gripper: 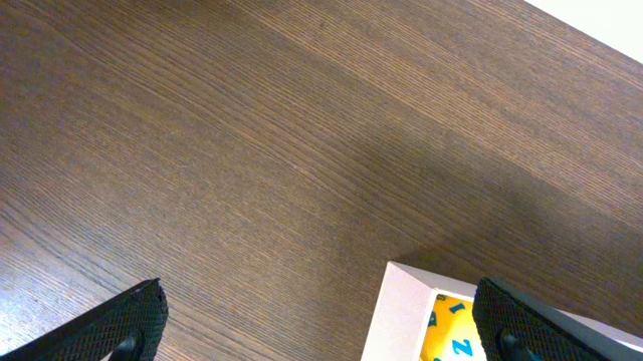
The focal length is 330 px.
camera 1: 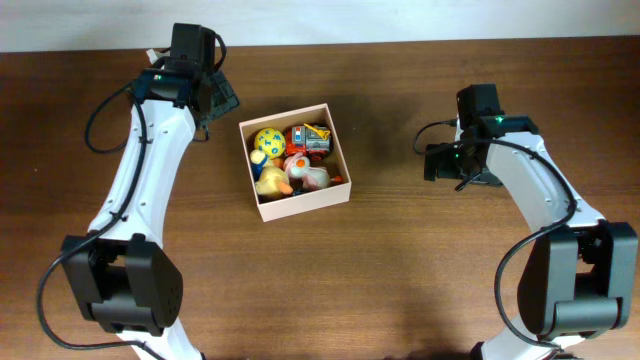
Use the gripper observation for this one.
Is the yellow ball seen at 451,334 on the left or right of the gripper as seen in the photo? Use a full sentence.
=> With the gripper as reference, the yellow ball seen at 451,334 sits to the right.
